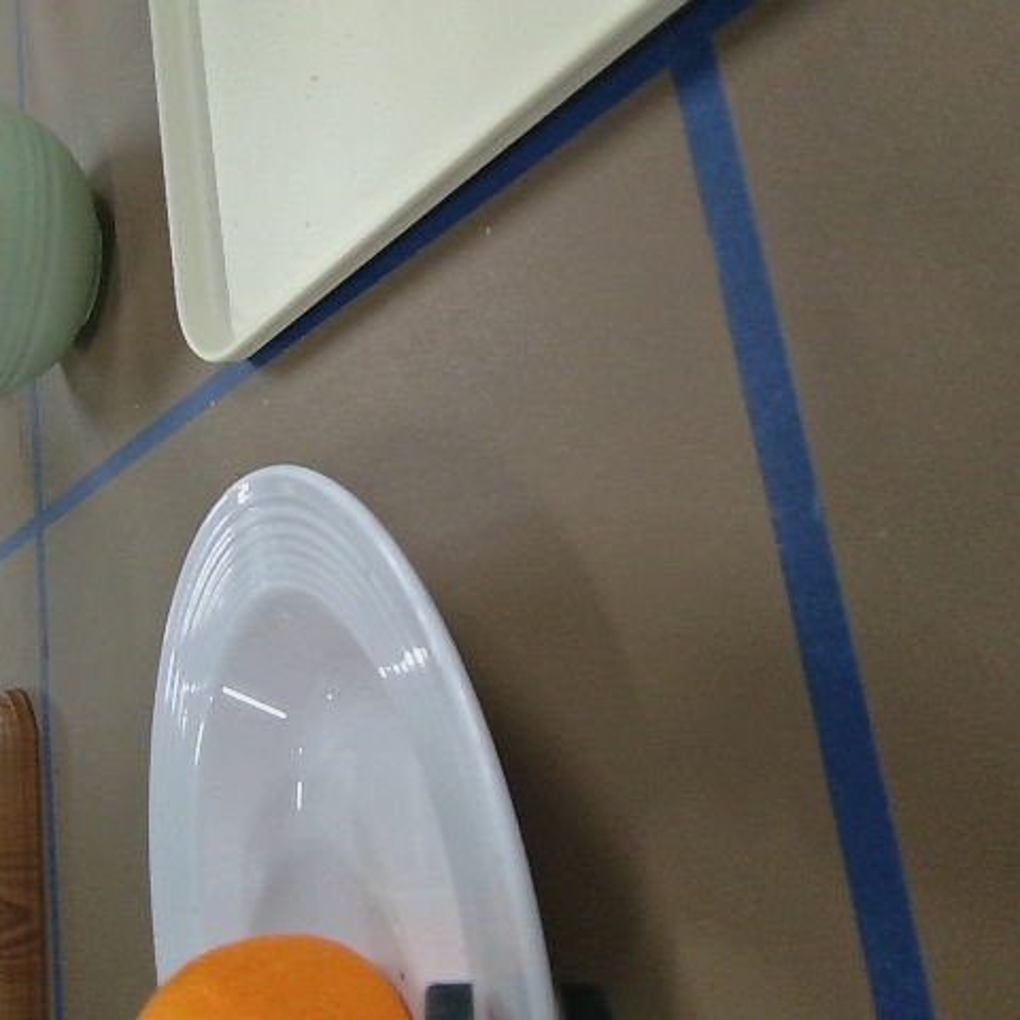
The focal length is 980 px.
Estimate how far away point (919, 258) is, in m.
0.16
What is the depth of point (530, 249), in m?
0.23
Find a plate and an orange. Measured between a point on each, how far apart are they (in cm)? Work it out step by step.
Plate: at (332, 802), depth ≈ 25.6 cm
Orange: at (270, 976), depth ≈ 21.4 cm
Gap across the image ≈ 2.7 cm
Depth gap = 25.6 - 21.4 = 4.2 cm
Straight-line distance = √(gap across the image² + depth gap²) = √(2.7² + 4.2²) = 5.0 cm
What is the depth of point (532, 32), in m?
0.23
